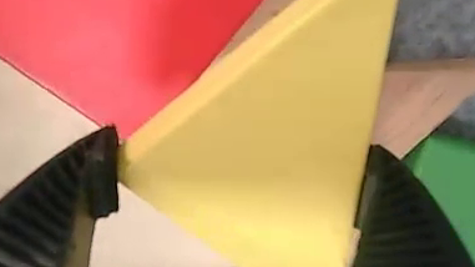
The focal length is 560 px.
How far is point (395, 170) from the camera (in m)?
0.113
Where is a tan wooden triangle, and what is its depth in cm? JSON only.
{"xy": [422, 92], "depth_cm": 14.1}
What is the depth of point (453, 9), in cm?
14.2
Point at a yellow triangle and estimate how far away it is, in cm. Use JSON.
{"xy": [252, 159], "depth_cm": 11.5}
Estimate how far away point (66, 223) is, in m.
0.096
